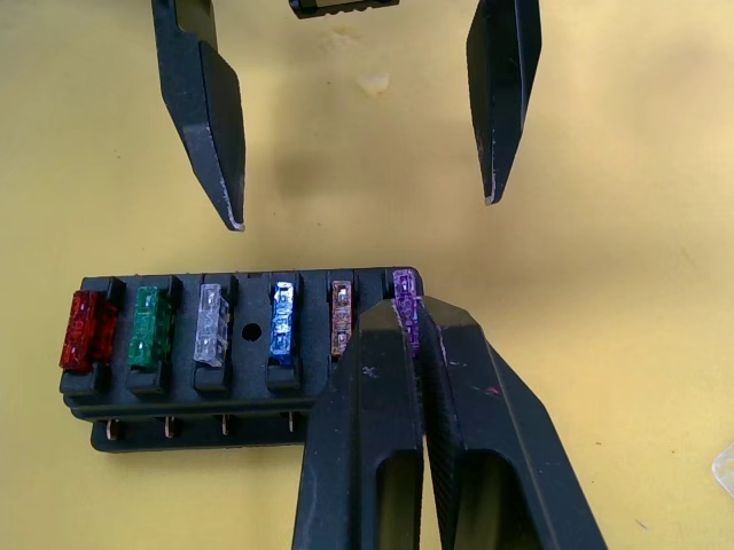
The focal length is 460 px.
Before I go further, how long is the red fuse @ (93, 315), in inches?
0.7
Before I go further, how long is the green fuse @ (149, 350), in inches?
0.7
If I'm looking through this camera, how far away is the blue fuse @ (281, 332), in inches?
4.1
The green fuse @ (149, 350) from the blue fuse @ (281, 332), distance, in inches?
1.2
